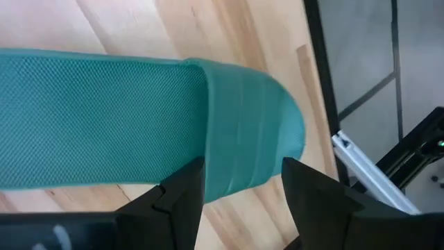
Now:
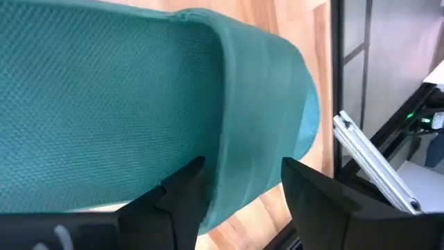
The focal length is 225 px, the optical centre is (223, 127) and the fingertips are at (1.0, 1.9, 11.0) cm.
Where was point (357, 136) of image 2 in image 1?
[356, 153]
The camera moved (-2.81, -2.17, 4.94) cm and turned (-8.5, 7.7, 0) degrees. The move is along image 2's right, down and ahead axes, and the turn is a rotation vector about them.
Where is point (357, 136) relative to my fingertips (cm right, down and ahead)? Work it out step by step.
In image 1: (356, 153)
Lens distortion: small
Without the rotation = (356, 153) rotated by (8.5, -7.7, 0) degrees = (317, 119)
Disparity in x = 317 − 357 = -40 px
Pixels from centre = 317 − 223 = 94 px
Depth = (focal length × move right − pixels from centre × move ahead) / disparity = (225 × (-2.81) − 94 × 4.94) / (-40) = (-632.25 − 464.36) / (-40) = -1096.61 / (-40) = 27.4 cm
Right of the camera ≈ 16.4 cm
Down from the camera ≈ 1.2 cm
Offset = (right, down, depth) − fingertips = (16.4, 1.2, 27.4) − (1.0, 1.9, 11.0) = (15.4, -0.7, 16.4) cm
Between the fingers? no
